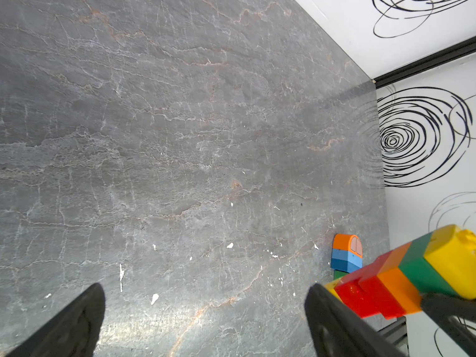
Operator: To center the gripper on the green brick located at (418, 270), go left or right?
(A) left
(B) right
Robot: B
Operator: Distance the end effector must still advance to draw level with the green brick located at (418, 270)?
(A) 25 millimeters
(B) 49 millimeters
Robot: B
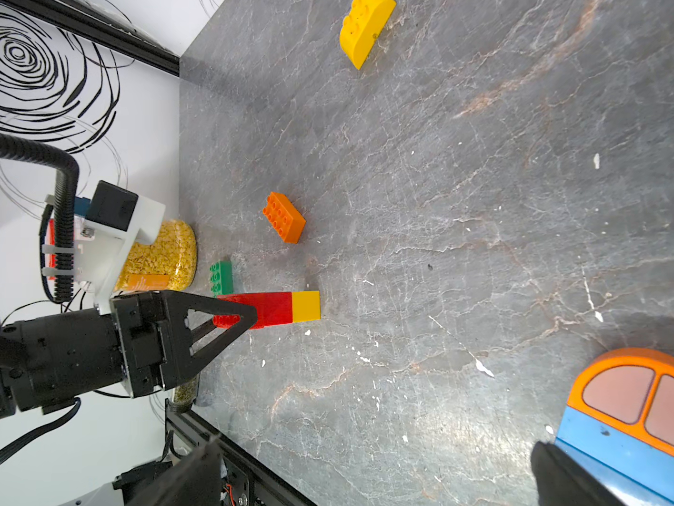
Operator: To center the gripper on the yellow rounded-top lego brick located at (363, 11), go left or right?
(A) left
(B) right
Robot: A
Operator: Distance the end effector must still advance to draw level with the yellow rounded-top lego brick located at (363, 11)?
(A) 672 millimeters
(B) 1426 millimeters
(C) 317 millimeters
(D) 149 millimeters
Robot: C
